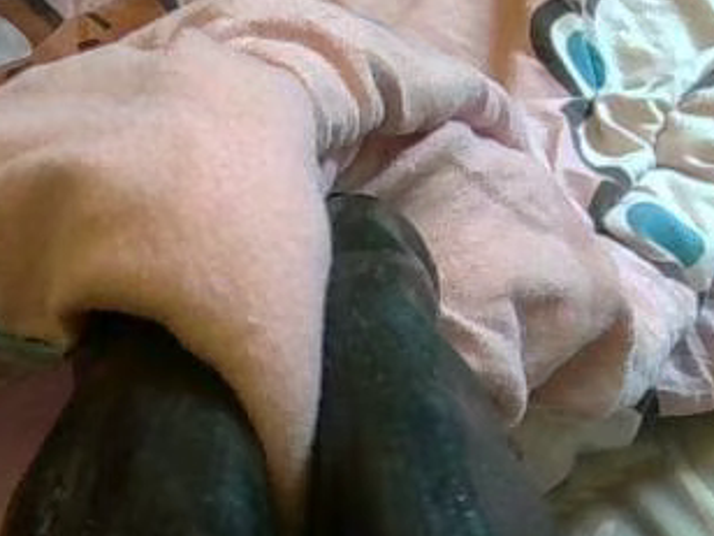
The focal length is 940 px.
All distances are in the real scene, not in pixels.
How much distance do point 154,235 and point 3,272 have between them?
0.02m

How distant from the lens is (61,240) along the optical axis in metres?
0.07

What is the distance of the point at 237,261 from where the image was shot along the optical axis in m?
0.06

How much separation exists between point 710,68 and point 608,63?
2.38 inches

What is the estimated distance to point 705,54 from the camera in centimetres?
46.4

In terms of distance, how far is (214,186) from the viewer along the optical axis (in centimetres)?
6.5

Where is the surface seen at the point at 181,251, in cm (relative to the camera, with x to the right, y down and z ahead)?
(-1.1, -0.1, 6.0)

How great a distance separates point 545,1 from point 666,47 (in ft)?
0.21

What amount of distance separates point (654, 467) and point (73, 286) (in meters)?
0.34

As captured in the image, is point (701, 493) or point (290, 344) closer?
point (290, 344)

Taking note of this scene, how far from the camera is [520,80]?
0.45 metres

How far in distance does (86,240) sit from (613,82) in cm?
43.7

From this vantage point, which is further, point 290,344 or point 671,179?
point 671,179

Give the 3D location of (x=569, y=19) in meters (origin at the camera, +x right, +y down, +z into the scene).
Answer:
(0.098, -0.117, 0.471)

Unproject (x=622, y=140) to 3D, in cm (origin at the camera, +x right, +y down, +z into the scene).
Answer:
(10.5, -5.0, 39.8)

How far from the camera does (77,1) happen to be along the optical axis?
1.547 ft

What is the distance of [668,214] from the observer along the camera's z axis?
14.24 inches

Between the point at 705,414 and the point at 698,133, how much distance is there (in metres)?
0.11

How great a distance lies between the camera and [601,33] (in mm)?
480

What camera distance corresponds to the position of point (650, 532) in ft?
1.16
